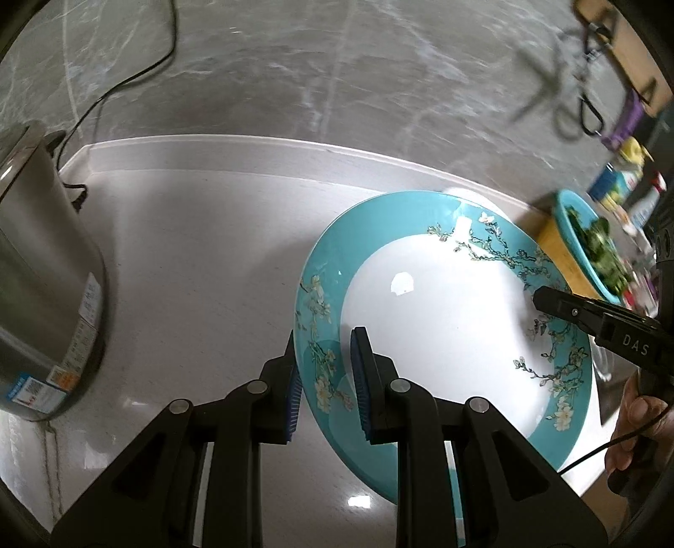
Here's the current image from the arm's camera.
which is deeper the pale speckled table at (190, 261) or the round turquoise blossom-patterned plate at (442, 321)
A) the pale speckled table
B) the round turquoise blossom-patterned plate

A

Is the spot at (392, 75) farther from the camera than the spot at (512, 334)?
A) No
B) Yes

B

How much distance separates the camera from the spot at (316, 347)?
A) 5.7 cm
B) 20.5 cm
C) 10.8 cm
D) 3.0 cm

C

The spot at (354, 275) is how far from the camera?
A) 71.0 cm
B) 32.3 cm
C) 14.7 cm

C

Which object lies further away from the lens, the spot at (233, 319) or the spot at (467, 104)?
A) the spot at (467, 104)
B) the spot at (233, 319)

A

